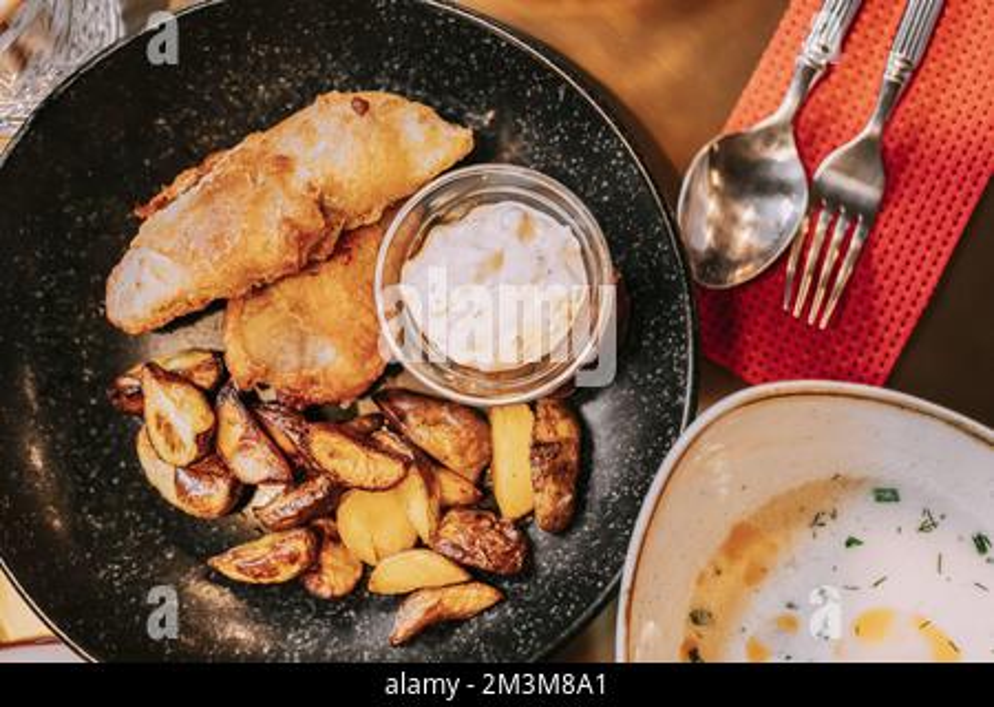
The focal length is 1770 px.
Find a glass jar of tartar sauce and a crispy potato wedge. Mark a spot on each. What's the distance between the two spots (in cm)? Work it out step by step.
Glass jar of tartar sauce: pixel (495, 286), depth ≈ 57.6 cm
Crispy potato wedge: pixel (555, 465), depth ≈ 58.4 cm
Offset across the image ≈ 6.2 cm
Depth offset = 58.4 − 57.6 = 0.8 cm
Total distance = √(offset across the image² + depth offset²) = √(6.2² + 0.8²) = 6.3 cm
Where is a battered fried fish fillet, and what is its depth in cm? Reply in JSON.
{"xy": [275, 204], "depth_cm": 57.9}
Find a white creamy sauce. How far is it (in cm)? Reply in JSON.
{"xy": [498, 286], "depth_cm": 57.6}
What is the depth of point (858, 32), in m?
0.60
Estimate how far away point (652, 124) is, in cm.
61.3
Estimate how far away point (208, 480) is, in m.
0.60
